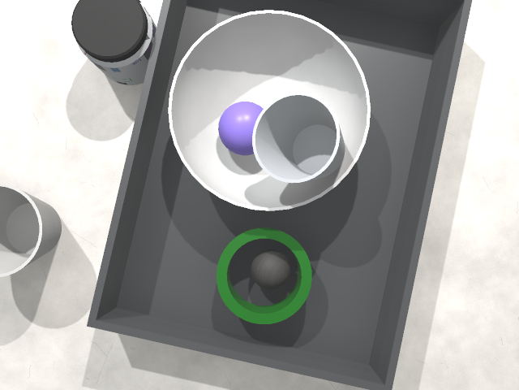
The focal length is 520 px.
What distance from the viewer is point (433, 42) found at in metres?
0.585

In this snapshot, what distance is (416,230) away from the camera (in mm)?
506

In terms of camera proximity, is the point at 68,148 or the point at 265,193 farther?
the point at 68,148

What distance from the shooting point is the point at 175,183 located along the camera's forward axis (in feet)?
1.893

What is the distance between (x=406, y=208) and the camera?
55.6 centimetres

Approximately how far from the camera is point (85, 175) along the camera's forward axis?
1.904ft

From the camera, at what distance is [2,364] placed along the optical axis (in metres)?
0.570

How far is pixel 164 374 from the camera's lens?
0.570m

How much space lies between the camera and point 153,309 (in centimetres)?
57.1

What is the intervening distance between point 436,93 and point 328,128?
120mm

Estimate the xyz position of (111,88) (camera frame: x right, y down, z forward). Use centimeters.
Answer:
(-16.7, -12.0, 58.5)

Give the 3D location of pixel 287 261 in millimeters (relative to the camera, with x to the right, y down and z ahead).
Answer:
(29, 69, 544)

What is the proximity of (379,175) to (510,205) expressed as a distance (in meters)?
0.152

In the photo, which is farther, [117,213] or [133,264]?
[133,264]

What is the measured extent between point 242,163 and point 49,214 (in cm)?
20.9

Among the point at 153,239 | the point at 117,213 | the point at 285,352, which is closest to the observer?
the point at 117,213

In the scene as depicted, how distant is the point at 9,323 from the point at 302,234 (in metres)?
0.340
